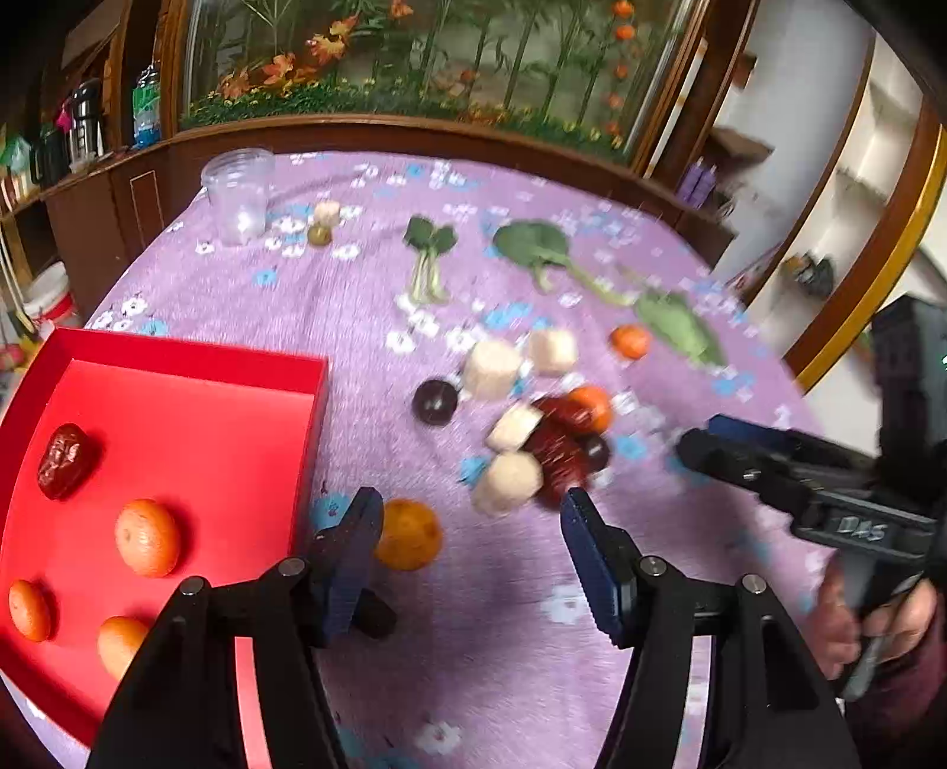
teleop here, will the dark wrinkled fruit seen at [435, 398] fit between the pads at 1 centimetre open? nope
Work out how far the red tray seen at [212, 430] is from the dark wrinkled fruit seen at [435, 398]. Roughly is fine. The distance is about 13 centimetres.
